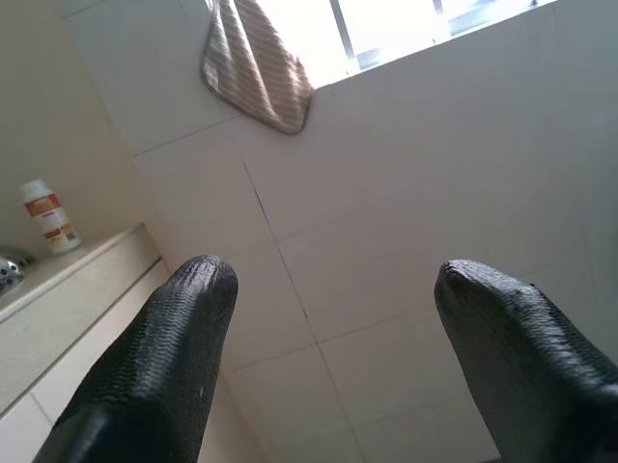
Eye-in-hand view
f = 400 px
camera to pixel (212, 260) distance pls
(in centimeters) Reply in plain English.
It's about 9.4 cm away.

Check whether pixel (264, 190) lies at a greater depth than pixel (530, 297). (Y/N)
Y

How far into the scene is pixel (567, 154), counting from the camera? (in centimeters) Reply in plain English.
About 81.1 cm from the camera.

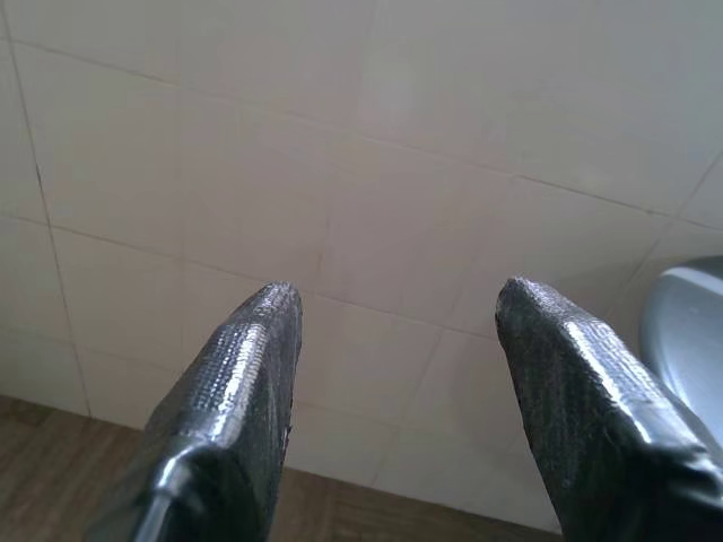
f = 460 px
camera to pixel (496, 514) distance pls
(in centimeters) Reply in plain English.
It's about 92.2 cm away.

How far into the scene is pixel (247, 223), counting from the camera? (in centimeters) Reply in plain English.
About 58.9 cm from the camera.

